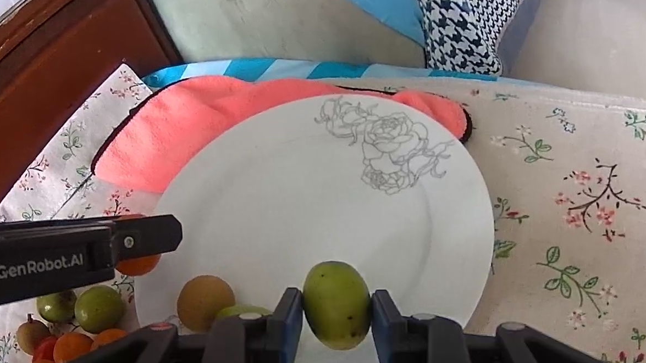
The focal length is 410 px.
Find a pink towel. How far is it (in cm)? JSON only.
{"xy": [142, 156], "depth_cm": 30.3}
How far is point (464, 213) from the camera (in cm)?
19.9
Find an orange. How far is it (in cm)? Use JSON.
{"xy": [72, 345], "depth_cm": 20.0}
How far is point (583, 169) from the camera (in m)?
0.214
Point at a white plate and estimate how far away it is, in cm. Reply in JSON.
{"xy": [362, 181], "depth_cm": 23.9}
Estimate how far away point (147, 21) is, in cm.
43.5
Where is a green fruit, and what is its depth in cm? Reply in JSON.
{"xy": [335, 290], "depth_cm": 13.7}
